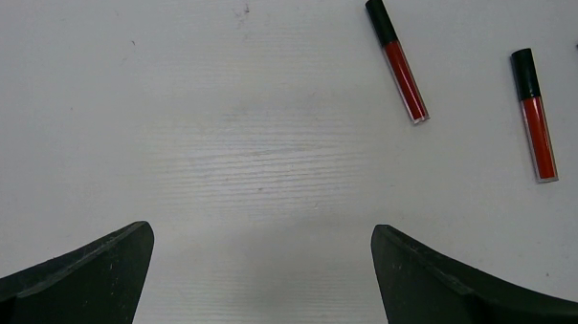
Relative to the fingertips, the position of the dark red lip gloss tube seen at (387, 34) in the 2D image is higher.
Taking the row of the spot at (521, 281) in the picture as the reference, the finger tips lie above it.
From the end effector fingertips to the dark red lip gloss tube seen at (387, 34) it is 210 mm.
